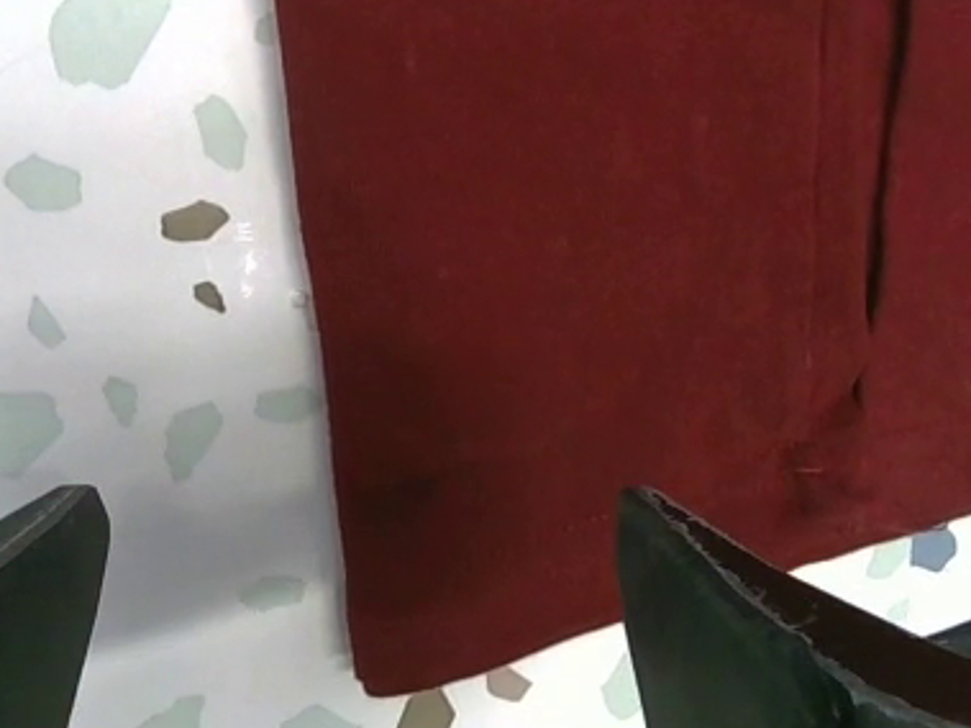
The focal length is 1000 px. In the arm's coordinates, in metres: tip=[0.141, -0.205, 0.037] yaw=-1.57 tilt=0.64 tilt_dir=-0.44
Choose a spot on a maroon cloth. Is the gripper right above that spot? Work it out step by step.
Maroon cloth: pixel (749, 67)
Going straight down, the gripper lands at: (313, 443)
Gap right in the picture ≈ 0.079 m
Gap up in the picture ≈ 0.064 m
Picture right, in the arm's axes = (cos(yaw), sin(yaw)) = (cos(-1.57), sin(-1.57)) = (0.001, -1.000)
Picture up, in the arm's axes = (-sin(yaw), cos(yaw)) = (1.000, 0.001)
Move = gap right × picture right + gap up × picture up = 0.079 × (0.001, -1.000) + 0.064 × (1.000, 0.001) = (0.064, -0.079) m
Goal = tip + move = (0.141, -0.205) + (0.064, -0.079) = (0.205, -0.284) m
Length of the move = √(0.064² + (-0.079)²) = 0.102 m
Lined up (within 0.02 m)? 0.102 ≥ 0.02, so no
